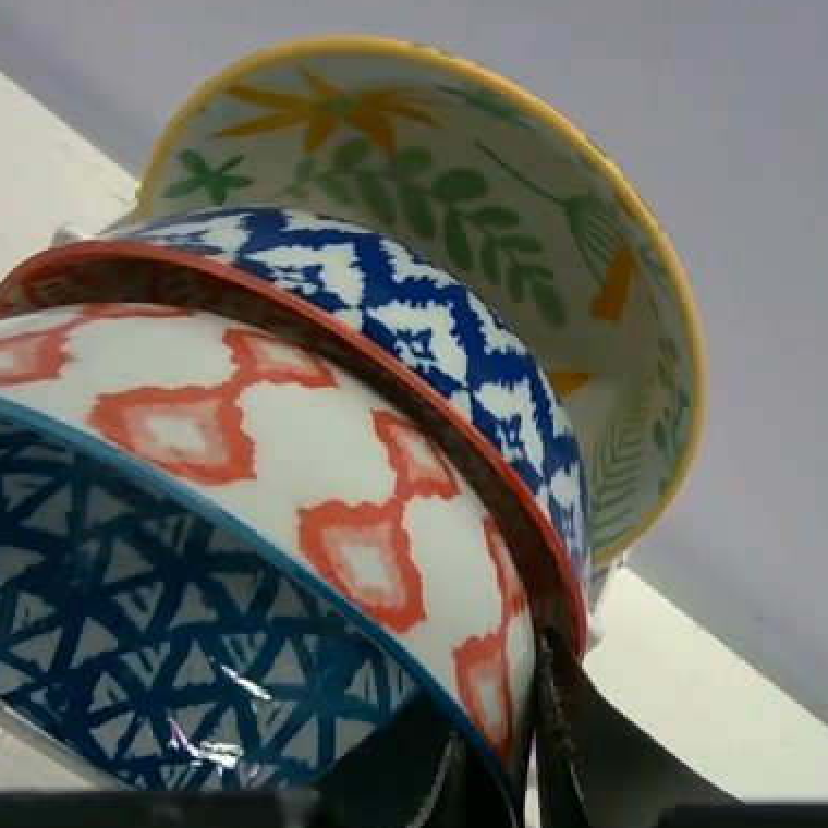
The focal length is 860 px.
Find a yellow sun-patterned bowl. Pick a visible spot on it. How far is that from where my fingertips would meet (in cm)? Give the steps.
Where the fingertips would meet: pixel (510, 628), depth ≈ 14.9 cm
Yellow sun-patterned bowl: pixel (393, 136), depth ≈ 14.9 cm
Ahead = object depth - fingertip depth = 14.9 - 14.9 = 0.0 cm
Right of the fingertips ≈ -2.0 cm
Down from the fingertips ≈ -8.6 cm
Distance = √(ahead² + right² + down²) = √(0.0² + (-2.0)² + (-8.6)²) = 8.8 cm
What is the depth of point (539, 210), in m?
0.15
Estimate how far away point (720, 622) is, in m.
0.61
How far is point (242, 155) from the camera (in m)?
0.16
